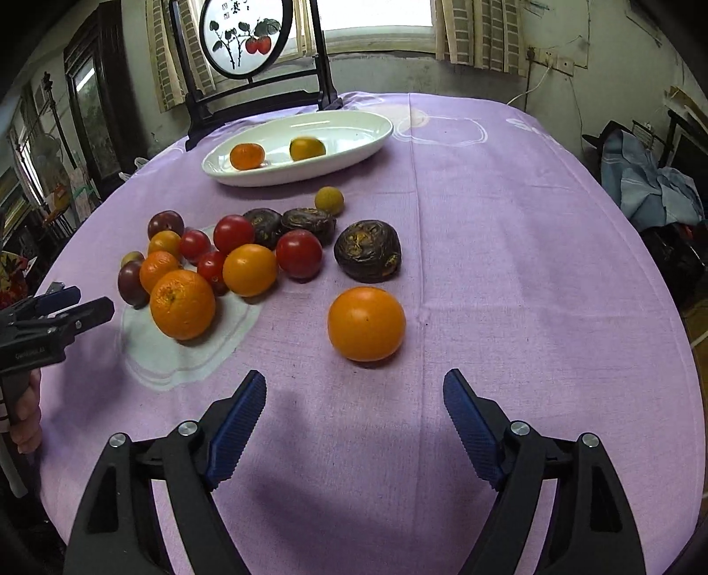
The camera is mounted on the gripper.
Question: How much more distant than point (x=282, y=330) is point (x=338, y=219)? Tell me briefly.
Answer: Something like 6.4 centimetres.

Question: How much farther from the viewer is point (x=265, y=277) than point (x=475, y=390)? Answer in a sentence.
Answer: My estimate is 4.2 centimetres.

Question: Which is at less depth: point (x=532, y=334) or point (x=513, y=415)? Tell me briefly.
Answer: Point (x=513, y=415).

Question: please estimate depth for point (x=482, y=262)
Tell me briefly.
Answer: Roughly 17.4 centimetres.

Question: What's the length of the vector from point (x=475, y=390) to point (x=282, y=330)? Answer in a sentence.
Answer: That's roughly 11.4 centimetres.

